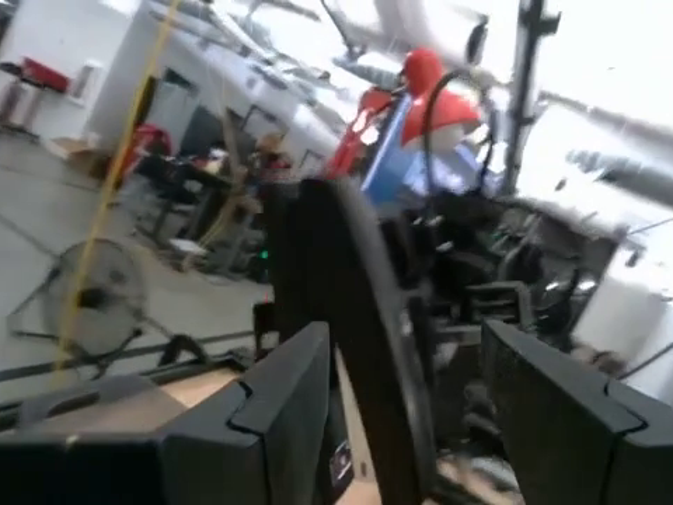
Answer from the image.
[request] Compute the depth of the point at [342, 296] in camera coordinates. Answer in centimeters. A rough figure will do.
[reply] around 19 centimeters
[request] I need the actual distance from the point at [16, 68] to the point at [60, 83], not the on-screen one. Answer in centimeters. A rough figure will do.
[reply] around 44 centimeters
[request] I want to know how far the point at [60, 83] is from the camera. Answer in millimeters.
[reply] around 5204 millimeters
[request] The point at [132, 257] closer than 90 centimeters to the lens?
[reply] no
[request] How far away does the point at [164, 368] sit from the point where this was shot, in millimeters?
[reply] around 665 millimeters
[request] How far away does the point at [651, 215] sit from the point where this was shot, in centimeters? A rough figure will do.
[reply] around 405 centimeters
